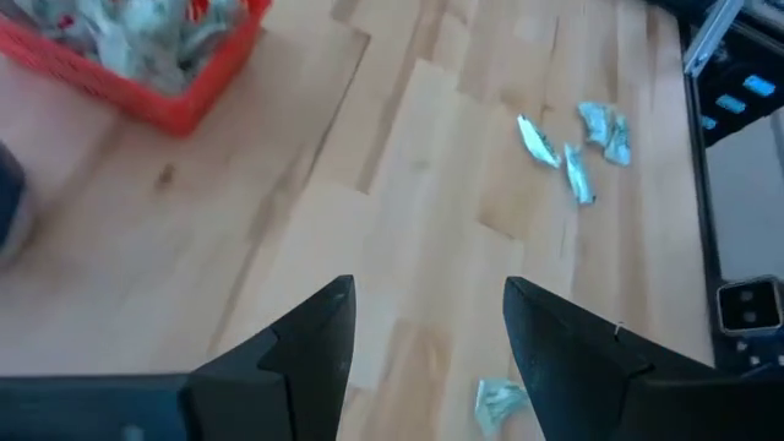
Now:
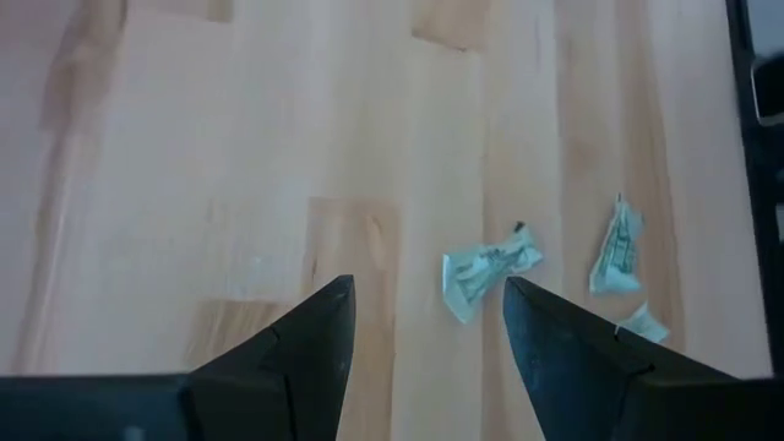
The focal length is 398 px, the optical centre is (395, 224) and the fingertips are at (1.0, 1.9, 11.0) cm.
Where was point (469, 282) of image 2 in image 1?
[495, 406]
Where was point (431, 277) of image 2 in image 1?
[468, 395]
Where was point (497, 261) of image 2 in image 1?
[516, 394]
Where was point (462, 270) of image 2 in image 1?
[491, 395]
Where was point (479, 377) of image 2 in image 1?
out of view
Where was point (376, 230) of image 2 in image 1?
[434, 352]
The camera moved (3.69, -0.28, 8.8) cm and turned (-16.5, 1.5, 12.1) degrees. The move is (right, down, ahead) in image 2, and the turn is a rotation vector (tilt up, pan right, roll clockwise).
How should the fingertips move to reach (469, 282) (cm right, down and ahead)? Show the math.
In image 1: (495, 406)
Lens distortion: small
With the camera's turn undone = (495, 406) rotated by (16.5, -1.5, -12.1) degrees = (498, 259)
Shift in x = 498 - 469 = 29 px
Pixels from centre = 498 - 395 = 103 px
Depth = (focal length * move right - pixels from centre * move ahead) / shift = (398 * 3.69 - 103 * 8.8) / 29 = (1468.62 - 906.4) / 29 = 562.22 / 29 = 19.4 cm
Right of the camera = (x - centre x) * depth / focal length = (469 - 395) * 19.4 / 398 = 3.6 cm
Down from the camera = (y - centre y) * depth / focal length = (282 - 224) * 19.4 / 398 = 2.8 cm
Offset = (right, down, depth) - fingertips = (3.6, 2.8, 19.4) - (1.0, 1.9, 11.0) = (2.6, 0.9, 8.4) cm
Between the fingers? no
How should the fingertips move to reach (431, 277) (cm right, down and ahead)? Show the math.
In image 1: (468, 395)
Lens distortion: small
With the camera's turn undone = (468, 395) rotated by (16.5, -1.5, -12.1) degrees = (473, 255)
Shift in x = 473 - 431 = 42 px
Pixels from centre = 473 - 395 = 78 px
Depth = (focal length * move right - pixels from centre * move ahead) / shift = (398 * 3.69 - 78 * 8.8) / 42 = (1468.62 - 686.4) / 42 = 782.22 / 42 = 18.6 cm
Right of the camera = (x - centre x) * depth / focal length = (431 - 395) * 18.6 / 398 = 1.7 cm
Down from the camera = (y - centre y) * depth / focal length = (277 - 224) * 18.6 / 398 = 2.5 cm
Offset = (right, down, depth) - fingertips = (1.7, 2.5, 18.6) - (1.0, 1.9, 11.0) = (0.7, 0.6, 7.6) cm
Between the fingers? no
